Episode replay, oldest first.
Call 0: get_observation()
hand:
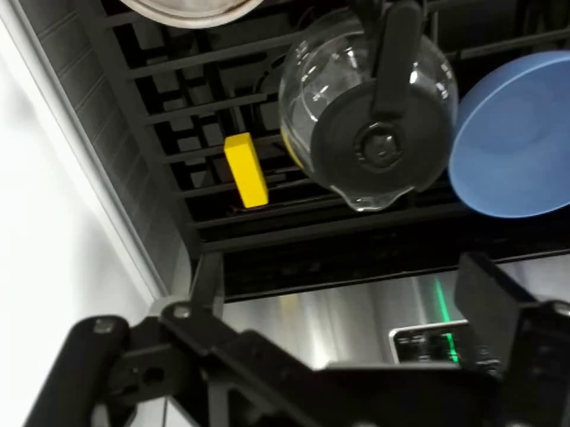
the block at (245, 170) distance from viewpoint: 46.6 cm.
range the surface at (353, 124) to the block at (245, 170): 17.4 cm.
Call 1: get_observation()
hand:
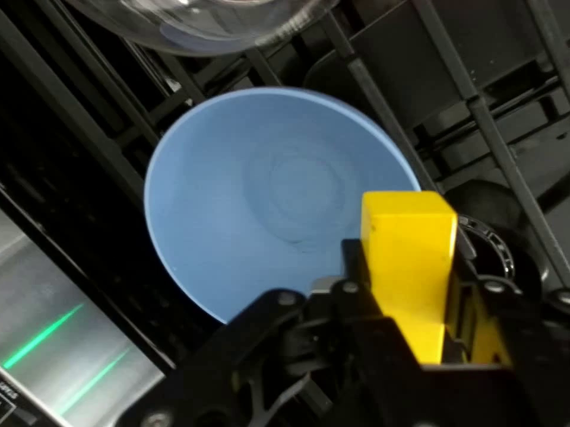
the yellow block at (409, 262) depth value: 14.3 cm.
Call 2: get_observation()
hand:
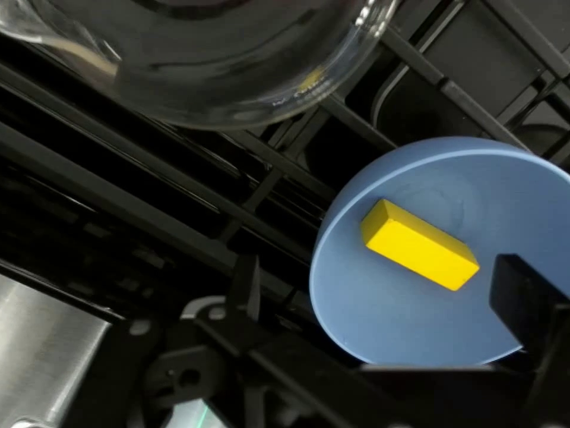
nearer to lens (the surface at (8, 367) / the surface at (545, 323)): The surface at (545, 323).
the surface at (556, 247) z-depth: 26.0 cm.
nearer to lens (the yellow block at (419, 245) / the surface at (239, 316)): The surface at (239, 316).
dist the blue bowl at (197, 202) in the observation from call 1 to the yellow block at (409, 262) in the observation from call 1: 18.9 cm.
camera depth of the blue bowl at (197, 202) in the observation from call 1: 30.1 cm.
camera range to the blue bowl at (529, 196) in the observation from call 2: 26.0 cm.
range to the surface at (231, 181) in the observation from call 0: 51.9 cm.
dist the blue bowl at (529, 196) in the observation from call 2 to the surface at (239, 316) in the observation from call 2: 21.9 cm.
